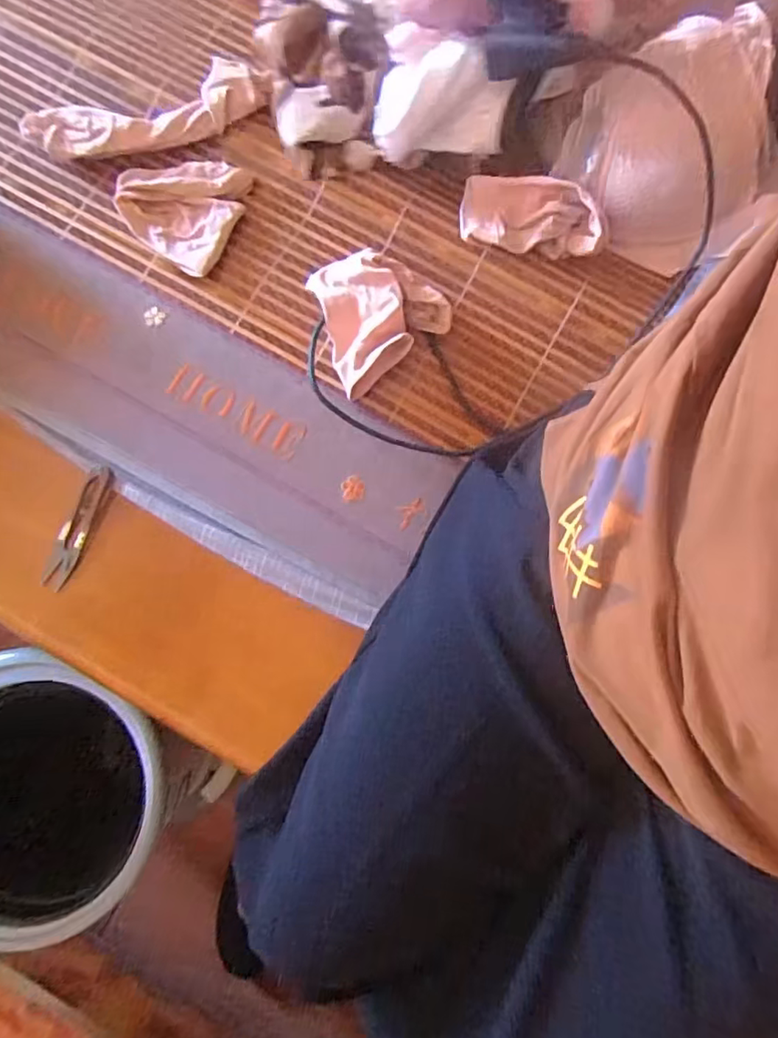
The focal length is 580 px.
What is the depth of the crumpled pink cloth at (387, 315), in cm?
50.1
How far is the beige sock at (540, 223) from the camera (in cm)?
51.0
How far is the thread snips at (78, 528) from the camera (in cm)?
48.8
